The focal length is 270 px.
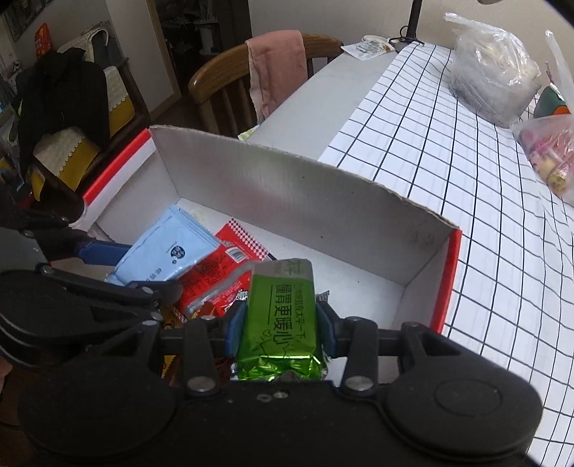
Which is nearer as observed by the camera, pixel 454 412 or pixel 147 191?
pixel 454 412

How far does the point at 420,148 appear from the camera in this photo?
0.338 m

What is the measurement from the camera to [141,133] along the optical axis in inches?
8.44

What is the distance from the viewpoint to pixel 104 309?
0.311 ft

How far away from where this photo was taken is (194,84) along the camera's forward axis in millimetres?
460

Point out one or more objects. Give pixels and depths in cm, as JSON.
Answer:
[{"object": "box", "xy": [305, 201], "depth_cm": 21.4}, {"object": "checked cloth", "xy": [448, 137], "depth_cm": 35.5}, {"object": "green foil packet", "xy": [282, 316], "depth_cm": 13.3}, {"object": "blue packet", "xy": [169, 252], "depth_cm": 18.6}]

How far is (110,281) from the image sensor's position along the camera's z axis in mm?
169

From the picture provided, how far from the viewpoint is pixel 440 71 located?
480mm

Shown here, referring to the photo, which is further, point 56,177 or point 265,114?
point 56,177

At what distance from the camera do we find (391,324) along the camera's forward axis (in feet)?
0.737

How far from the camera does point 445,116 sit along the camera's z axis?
1.261 feet

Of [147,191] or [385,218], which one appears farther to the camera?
[147,191]

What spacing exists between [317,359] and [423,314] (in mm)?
83

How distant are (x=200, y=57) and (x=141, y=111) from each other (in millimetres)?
1501

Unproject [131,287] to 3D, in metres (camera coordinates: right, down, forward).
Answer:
(-0.083, 0.024, 0.130)

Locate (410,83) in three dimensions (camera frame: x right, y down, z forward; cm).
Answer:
(27.1, -33.9, 44.2)

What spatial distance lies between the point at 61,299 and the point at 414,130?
17.99 inches

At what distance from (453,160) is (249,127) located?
51.2 centimetres
